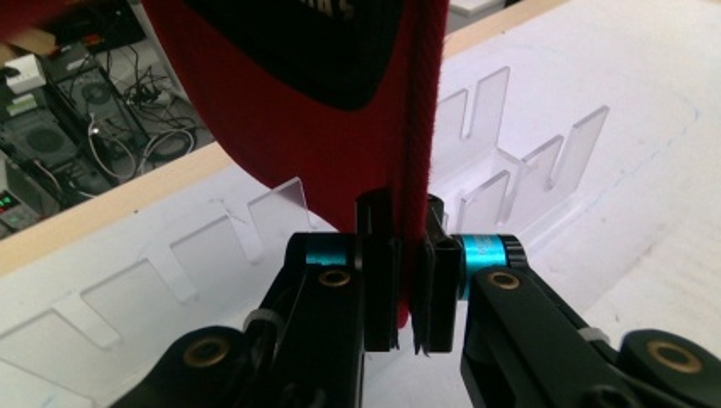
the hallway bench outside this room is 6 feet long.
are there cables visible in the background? yes, at the upper left
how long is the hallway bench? the hallway bench is 6 feet long.
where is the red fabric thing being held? between the gripper's fingers
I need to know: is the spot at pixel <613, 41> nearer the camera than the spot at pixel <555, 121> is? No
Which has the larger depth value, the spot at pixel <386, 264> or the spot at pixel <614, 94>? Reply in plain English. Farther: the spot at pixel <614, 94>
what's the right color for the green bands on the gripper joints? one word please blue
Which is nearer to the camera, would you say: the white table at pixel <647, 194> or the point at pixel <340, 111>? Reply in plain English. It's the point at pixel <340, 111>.
